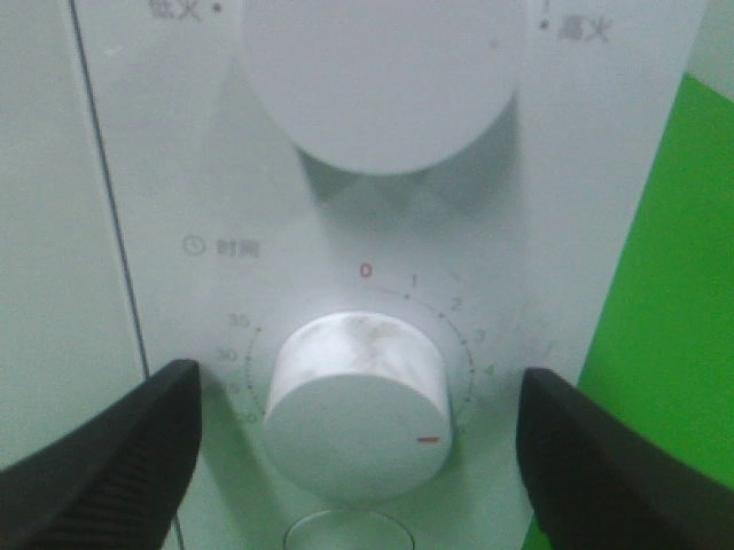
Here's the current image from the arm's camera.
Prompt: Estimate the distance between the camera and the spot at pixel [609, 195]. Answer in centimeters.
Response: 10.2

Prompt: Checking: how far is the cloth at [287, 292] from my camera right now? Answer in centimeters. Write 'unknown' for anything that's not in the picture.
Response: unknown

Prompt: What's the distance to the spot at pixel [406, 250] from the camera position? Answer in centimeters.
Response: 10.8

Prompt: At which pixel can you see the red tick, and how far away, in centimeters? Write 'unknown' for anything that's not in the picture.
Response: [430, 439], 11.2 cm

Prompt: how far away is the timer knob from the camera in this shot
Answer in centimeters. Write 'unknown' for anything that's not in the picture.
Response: 10.7

